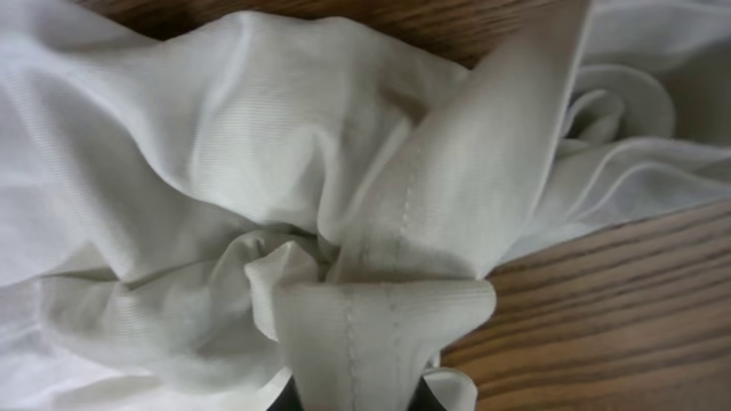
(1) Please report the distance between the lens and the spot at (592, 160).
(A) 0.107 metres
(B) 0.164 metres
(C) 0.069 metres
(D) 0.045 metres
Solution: (A) 0.107 metres
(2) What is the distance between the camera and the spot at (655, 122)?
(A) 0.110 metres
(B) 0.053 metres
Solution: (A) 0.110 metres
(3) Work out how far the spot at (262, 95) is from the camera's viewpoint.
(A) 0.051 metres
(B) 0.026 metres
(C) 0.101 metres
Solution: (C) 0.101 metres
